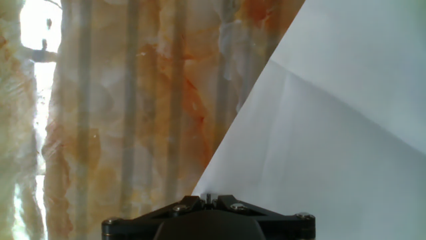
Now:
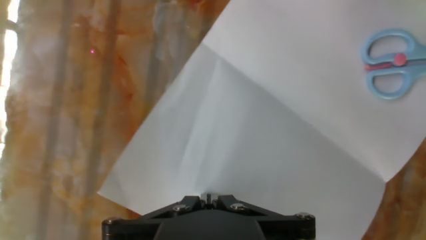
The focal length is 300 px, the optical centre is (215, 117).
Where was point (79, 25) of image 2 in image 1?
[145, 54]
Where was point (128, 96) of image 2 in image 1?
[200, 119]
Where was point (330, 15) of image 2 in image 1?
[397, 18]
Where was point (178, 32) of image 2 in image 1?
[245, 50]
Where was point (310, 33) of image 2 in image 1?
[379, 38]
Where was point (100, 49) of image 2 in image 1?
[168, 75]
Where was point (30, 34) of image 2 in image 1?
[98, 68]
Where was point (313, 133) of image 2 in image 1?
[389, 138]
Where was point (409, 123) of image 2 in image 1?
out of view
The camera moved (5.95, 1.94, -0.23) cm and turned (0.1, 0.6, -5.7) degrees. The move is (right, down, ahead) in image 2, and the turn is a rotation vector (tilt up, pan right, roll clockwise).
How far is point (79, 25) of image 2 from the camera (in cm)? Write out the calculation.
Match in image 1: (145, 54)
Lens distortion: small
With the camera's turn undone = (145, 54) rotated by (-0.1, -0.6, 5.7) degrees = (148, 48)
Shift in x = 148 - 79 = 69 px
Pixels from centre = 148 - 215 = -67 px
Depth = (focal length · move right - pixels from centre · move ahead) / shift = (300 · 5.95 - (-67) · (-0.23)) / 69 = (1785 - 15.41) / 69 = 1769.59 / 69 = 25.6 cm
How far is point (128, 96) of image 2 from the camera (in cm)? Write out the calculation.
Match in image 1: (200, 119)
Lens distortion: small
With the camera's turn undone = (200, 119) rotated by (-0.1, -0.6, 5.7) degrees = (197, 118)
Shift in x = 197 - 128 = 69 px
Pixels from centre = 197 - 215 = -18 px
Depth = (focal length · move right - pixels from centre · move ahead) / shift = (300 · 5.95 - (-18) · (-0.23)) / 69 = (1785 - 4.14) / 69 = 1780.86 / 69 = 25.8 cm
